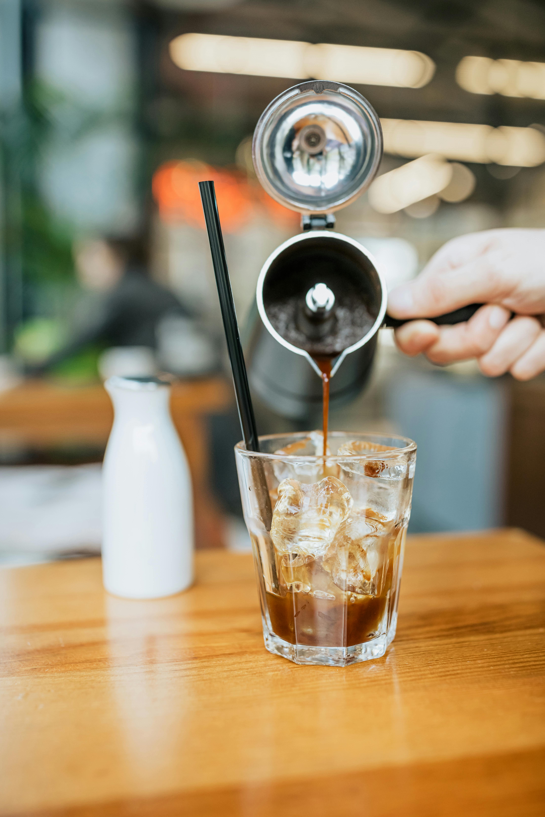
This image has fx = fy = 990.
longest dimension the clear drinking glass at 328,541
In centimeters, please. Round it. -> 10 cm
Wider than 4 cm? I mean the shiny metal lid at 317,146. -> yes
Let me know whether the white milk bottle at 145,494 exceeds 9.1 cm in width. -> no
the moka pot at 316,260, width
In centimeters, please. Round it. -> 10 cm
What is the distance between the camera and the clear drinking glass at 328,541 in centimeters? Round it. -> 41 cm
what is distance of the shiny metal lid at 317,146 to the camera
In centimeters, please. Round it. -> 46 cm
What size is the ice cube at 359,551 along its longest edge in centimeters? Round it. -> 4 cm
